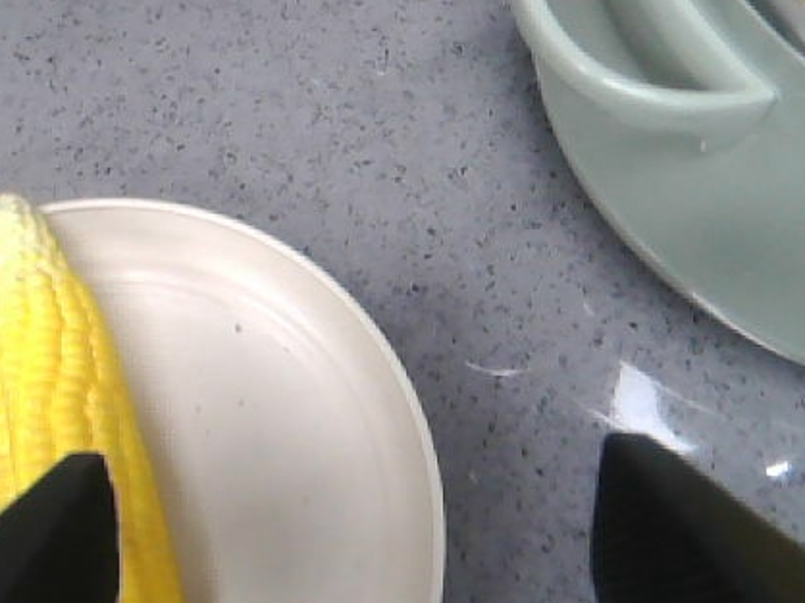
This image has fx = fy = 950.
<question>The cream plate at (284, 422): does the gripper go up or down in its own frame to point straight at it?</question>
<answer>down</answer>
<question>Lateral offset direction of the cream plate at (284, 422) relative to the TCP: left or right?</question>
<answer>left</answer>
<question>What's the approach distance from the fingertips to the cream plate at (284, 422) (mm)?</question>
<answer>147</answer>
